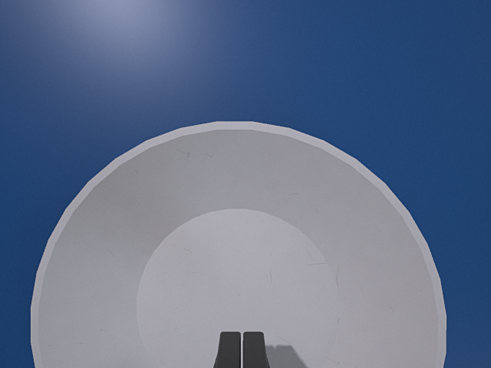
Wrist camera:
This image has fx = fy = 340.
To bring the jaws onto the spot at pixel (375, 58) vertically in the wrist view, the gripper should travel 4.4 in up.
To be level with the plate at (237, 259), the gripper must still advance 1.1 in.
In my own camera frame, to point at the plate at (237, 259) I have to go up.
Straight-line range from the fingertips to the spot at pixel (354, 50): 5.1 in.
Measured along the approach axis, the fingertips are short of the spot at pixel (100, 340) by 0.8 in.
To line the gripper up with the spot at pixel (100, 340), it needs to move 2.3 in to the left.
